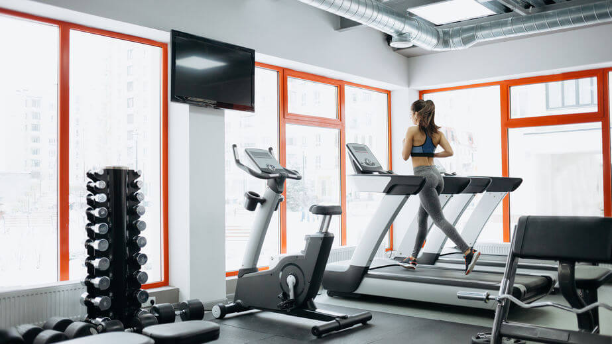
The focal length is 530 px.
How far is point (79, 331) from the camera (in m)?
3.410
